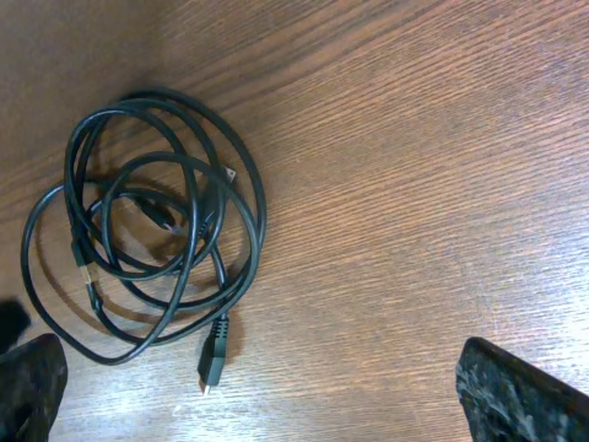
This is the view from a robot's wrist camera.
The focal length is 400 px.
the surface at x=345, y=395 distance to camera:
24.5 centimetres
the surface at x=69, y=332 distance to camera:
30.9 centimetres
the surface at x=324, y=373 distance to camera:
24.6 centimetres
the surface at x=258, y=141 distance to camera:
23.2 centimetres
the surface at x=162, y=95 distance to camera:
24.3 centimetres
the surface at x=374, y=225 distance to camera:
22.1 centimetres
